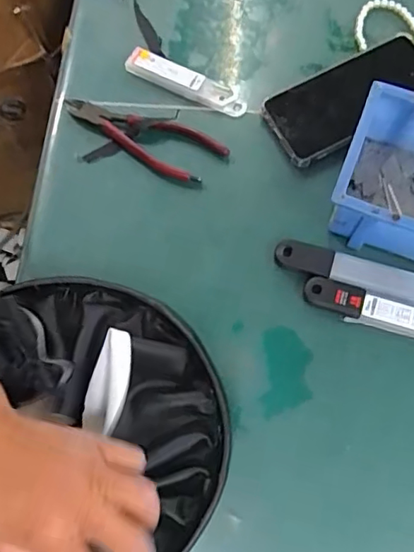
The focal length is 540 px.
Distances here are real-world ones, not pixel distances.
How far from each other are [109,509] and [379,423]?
0.234 metres

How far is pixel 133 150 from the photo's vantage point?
516 millimetres

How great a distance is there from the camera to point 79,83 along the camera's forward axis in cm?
53.6

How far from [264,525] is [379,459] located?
0.337 ft

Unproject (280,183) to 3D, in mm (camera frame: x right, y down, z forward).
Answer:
(68, -86, 504)

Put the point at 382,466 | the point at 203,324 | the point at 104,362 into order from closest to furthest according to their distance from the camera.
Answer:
1. the point at 104,362
2. the point at 382,466
3. the point at 203,324

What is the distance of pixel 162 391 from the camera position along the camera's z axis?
389mm

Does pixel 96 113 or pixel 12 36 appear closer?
pixel 96 113

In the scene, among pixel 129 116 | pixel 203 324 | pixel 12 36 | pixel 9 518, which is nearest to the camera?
pixel 9 518

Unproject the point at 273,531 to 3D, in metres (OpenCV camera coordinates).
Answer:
(0.050, 0.192, 0.414)

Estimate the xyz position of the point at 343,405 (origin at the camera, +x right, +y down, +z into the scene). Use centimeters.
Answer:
(11.0, 10.4, 43.9)

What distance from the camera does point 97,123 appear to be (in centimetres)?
52.3

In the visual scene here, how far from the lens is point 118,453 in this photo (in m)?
0.328

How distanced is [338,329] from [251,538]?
6.96 inches

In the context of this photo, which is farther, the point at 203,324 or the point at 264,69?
the point at 264,69

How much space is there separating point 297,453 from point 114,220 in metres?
0.257

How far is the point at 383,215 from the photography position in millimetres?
410

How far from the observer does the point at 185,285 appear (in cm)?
48.0

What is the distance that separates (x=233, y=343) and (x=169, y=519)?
0.154 meters

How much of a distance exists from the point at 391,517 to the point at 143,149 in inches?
14.82

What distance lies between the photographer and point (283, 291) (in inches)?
18.50

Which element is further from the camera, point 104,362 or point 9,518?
point 104,362

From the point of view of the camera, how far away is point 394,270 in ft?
1.523
